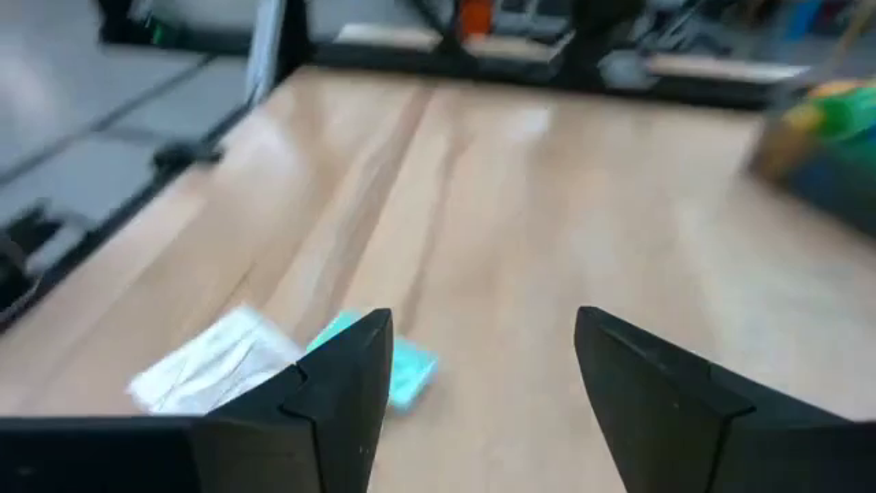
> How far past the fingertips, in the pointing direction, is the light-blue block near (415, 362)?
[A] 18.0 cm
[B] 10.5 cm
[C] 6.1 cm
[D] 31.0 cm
B
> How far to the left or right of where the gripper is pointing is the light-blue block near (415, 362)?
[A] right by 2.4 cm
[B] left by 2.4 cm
B
